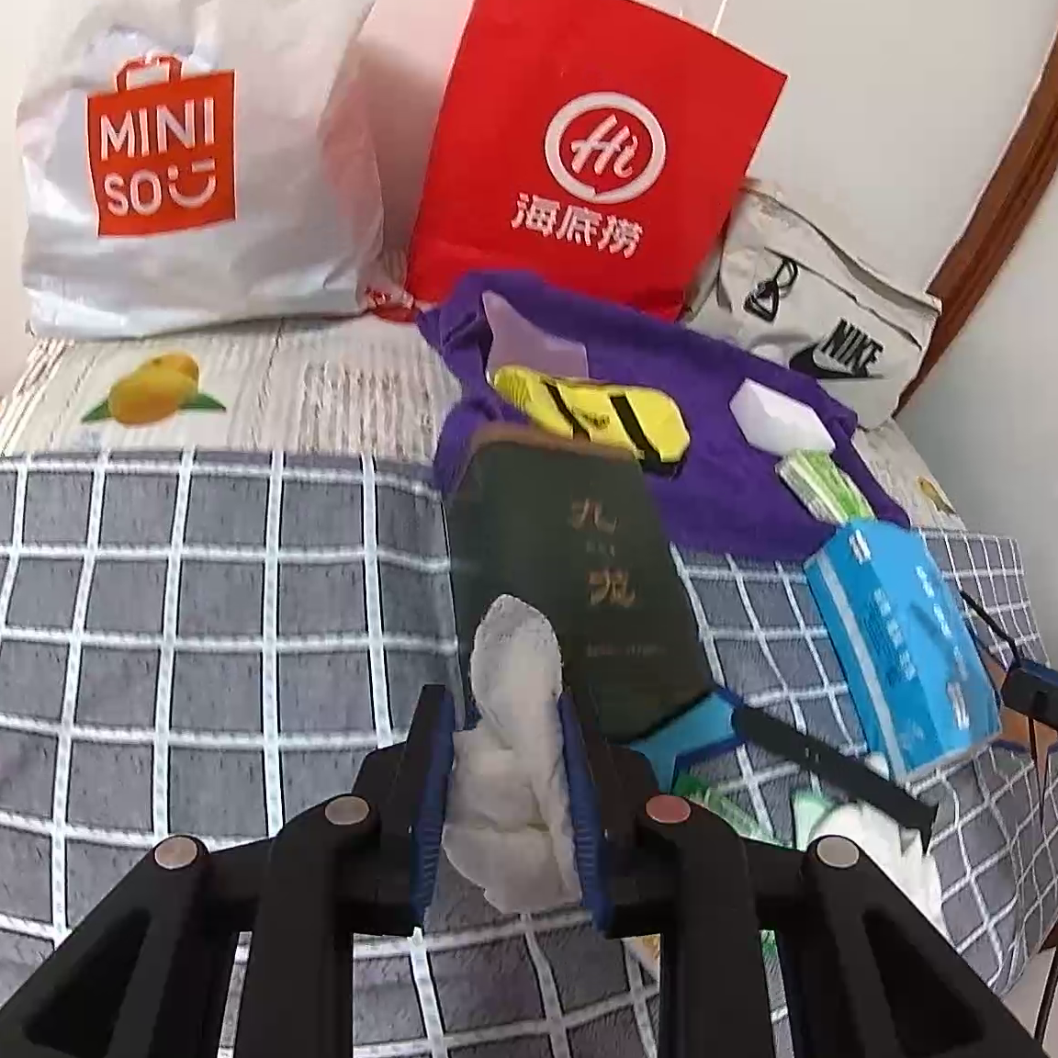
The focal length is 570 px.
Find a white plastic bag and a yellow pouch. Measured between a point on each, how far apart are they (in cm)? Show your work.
White plastic bag: at (203, 176), depth: about 20.7 cm
Yellow pouch: at (642, 421), depth: about 31.8 cm
Difference across the image: about 25.9 cm
Depth difference = 31.8 - 20.7 = 11.1 cm
Distance = sqrt(difference across the image^2 + depth difference^2) = sqrt(25.9^2 + 11.1^2) = 28.2 cm
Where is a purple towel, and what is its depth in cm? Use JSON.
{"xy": [729, 500], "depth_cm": 29.1}
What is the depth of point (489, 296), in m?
0.36
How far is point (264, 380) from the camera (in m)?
0.30
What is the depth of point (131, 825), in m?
0.15
